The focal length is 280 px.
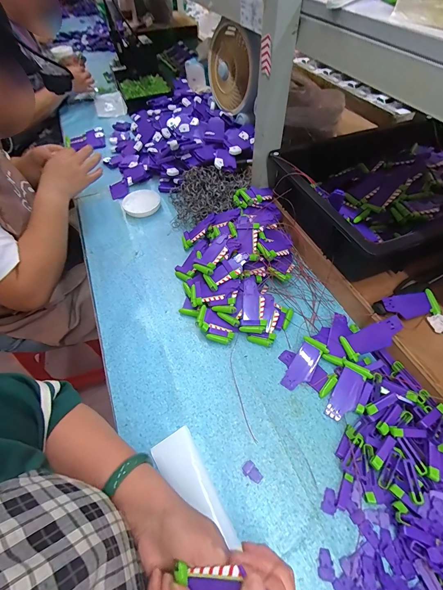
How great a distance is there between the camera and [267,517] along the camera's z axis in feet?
1.12

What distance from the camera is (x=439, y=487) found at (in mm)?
331

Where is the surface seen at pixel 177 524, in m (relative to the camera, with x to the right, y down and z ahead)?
(-0.041, 0.214, 0.261)

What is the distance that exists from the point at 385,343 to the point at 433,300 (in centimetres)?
10.7

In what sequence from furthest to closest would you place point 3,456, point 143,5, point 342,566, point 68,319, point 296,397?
1. point 143,5
2. point 68,319
3. point 296,397
4. point 342,566
5. point 3,456

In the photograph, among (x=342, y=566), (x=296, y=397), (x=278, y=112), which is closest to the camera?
(x=342, y=566)

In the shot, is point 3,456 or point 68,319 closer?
point 3,456

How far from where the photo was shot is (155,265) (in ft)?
1.94

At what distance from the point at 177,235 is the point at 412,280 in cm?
46.7

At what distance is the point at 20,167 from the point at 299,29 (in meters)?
0.72

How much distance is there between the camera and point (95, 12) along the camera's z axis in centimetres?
180.6

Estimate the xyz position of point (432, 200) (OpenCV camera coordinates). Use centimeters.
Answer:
(39.0, -17.4, 51.6)

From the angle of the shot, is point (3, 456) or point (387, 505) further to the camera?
point (387, 505)

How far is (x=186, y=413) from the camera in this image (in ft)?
1.36

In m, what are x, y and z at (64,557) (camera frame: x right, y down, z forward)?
(-0.109, 0.182, 0.194)

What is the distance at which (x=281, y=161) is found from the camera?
0.55 m

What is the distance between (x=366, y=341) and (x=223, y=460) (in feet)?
0.90

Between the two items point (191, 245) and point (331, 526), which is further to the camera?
point (191, 245)

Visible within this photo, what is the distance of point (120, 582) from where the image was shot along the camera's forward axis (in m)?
0.22

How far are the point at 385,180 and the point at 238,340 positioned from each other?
0.44 m

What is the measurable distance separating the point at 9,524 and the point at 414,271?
1.919ft

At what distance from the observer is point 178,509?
0.894 feet

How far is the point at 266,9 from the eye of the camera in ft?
1.31
